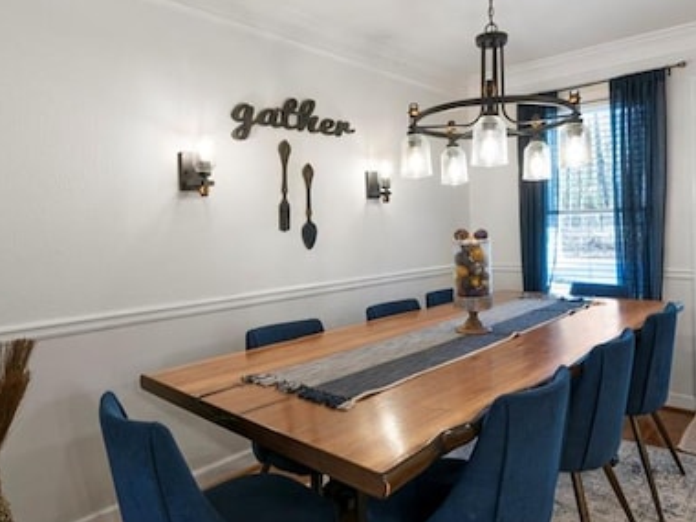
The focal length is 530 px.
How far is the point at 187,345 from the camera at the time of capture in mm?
2827

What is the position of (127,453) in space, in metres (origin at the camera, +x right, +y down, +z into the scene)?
(-0.53, 0.46, 1.38)

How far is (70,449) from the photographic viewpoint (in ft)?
8.09

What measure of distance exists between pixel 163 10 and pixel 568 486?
3.16 meters

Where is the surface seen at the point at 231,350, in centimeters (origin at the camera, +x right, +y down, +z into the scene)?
(-63, 48, 302)

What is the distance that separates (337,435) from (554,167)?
132 inches

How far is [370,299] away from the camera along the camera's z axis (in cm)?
381

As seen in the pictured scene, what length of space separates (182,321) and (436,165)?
2609 millimetres

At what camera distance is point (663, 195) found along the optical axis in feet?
11.4

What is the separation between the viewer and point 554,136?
403 centimetres

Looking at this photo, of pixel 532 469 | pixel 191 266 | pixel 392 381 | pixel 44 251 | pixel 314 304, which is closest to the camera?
pixel 532 469

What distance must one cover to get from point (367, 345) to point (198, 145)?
1.37 metres

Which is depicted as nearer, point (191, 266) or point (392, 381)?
point (392, 381)

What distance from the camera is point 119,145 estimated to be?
253 cm

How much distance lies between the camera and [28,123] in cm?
225

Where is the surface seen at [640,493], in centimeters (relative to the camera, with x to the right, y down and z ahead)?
(143, 112, 257)

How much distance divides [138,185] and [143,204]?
9 centimetres

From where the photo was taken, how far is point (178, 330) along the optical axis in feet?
9.15

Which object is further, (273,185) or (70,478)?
(273,185)

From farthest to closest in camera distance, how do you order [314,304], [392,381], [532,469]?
[314,304] > [392,381] > [532,469]

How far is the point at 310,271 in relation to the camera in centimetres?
339

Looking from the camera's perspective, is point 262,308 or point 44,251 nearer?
point 44,251

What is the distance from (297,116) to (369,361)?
1.75 metres
